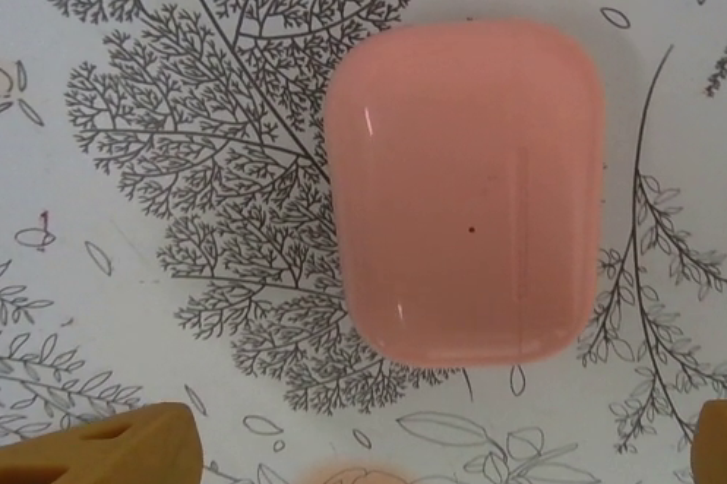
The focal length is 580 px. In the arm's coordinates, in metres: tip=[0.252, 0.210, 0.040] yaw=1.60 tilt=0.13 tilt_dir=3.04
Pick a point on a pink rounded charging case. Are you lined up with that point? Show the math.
Pink rounded charging case: pixel (465, 126)
Going straight down, the gripper lands at: (443, 340)
Offset right in the image ≈ 0.003 m
Offset up in the image ≈ 0.048 m
Image right, in the arm's axes = (cos(yaw), sin(yaw)) = (cos(1.60), sin(1.60)) = (-0.029, 1.000)
Image up, in the arm's axes = (-sin(yaw), cos(yaw)) = (-1.000, -0.029)
Move = offset right × image right + offset up × image up = 0.003 × (-0.029, 1.000) + 0.048 × (-1.000, -0.029) = (-0.048, 0.002) m
Goal = tip + move = (0.252, 0.210) + (-0.048, 0.002) = (0.204, 0.212) m
Length of the move = √((-0.048)² + 0.002²) = 0.048 m
Lined up (within 0.02 m)? 0.048 ≥ 0.02, so no
